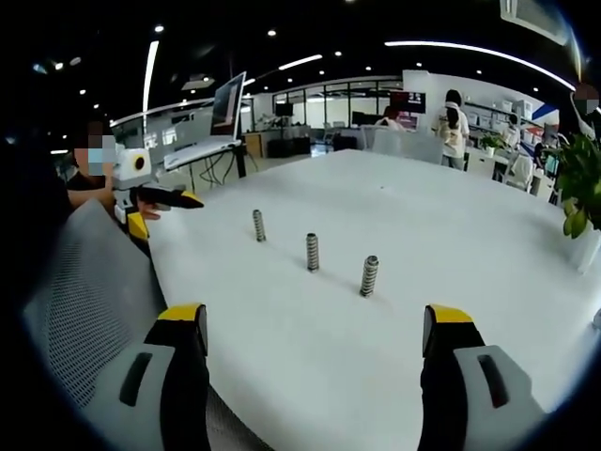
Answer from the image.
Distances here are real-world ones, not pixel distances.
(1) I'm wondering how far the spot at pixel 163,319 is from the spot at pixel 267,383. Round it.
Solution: 12cm
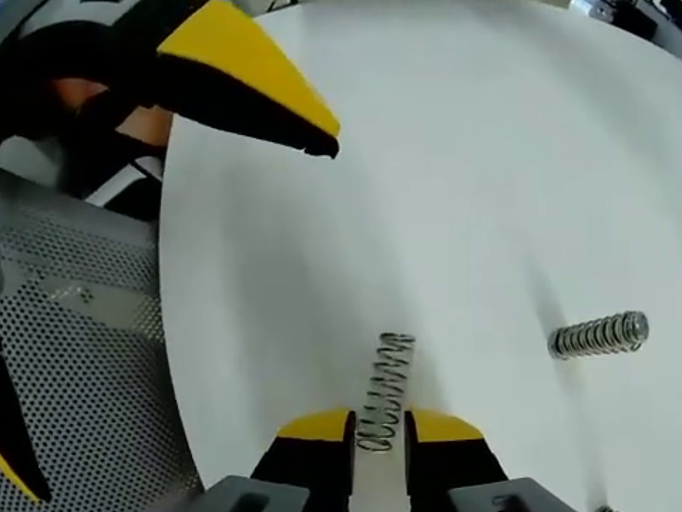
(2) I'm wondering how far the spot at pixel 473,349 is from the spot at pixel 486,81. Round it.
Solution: 20cm
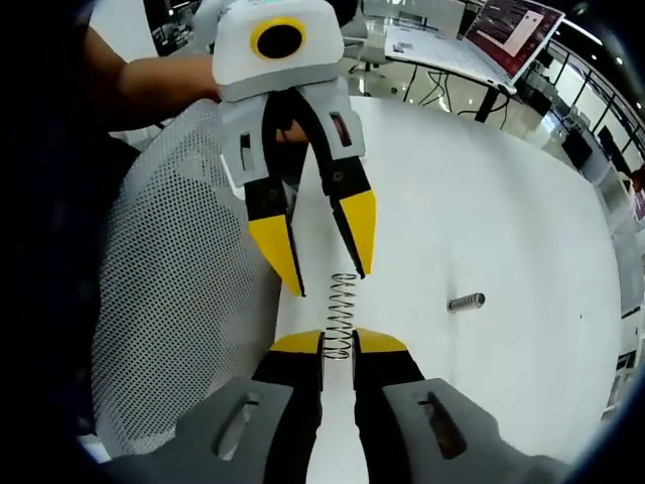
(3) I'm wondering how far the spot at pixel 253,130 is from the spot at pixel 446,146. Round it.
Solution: 36cm
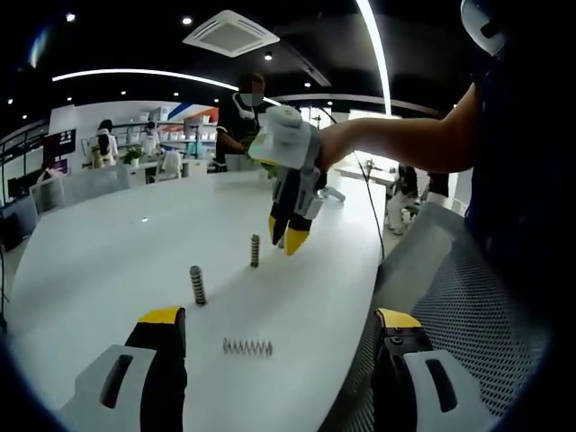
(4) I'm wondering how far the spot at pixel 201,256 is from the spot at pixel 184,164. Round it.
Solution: 292cm
